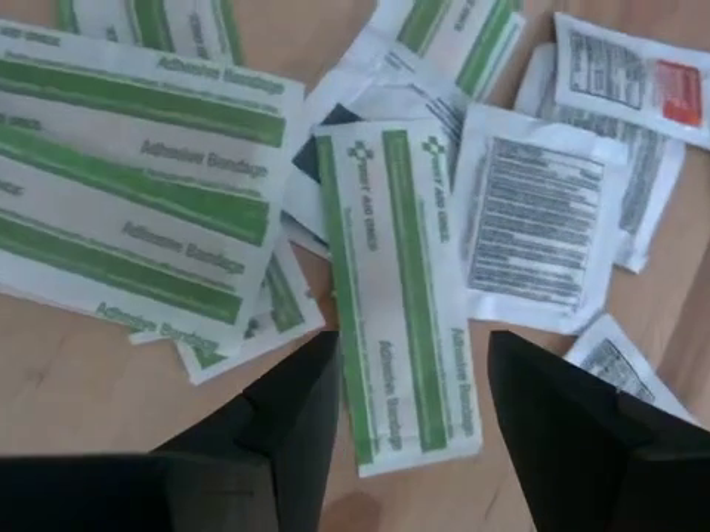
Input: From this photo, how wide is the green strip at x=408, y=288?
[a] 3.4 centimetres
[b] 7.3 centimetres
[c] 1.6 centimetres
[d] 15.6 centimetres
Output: [a]
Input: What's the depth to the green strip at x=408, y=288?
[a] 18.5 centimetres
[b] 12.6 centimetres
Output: [b]
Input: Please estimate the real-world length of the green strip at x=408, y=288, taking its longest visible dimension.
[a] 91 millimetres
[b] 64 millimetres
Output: [a]
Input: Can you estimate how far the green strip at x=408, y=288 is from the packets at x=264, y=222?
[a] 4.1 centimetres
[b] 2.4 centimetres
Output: [a]
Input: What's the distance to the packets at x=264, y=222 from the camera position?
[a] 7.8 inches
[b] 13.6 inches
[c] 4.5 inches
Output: [c]
